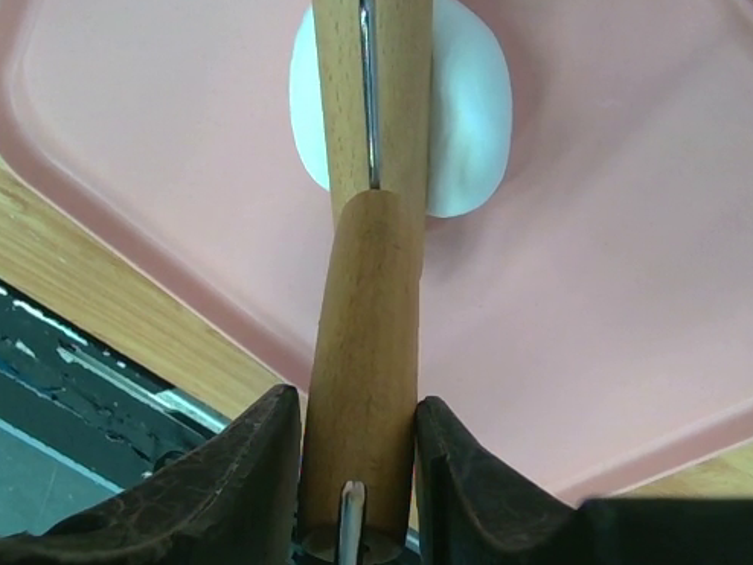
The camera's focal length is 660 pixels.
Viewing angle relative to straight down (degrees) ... 39
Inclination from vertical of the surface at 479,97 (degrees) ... 43
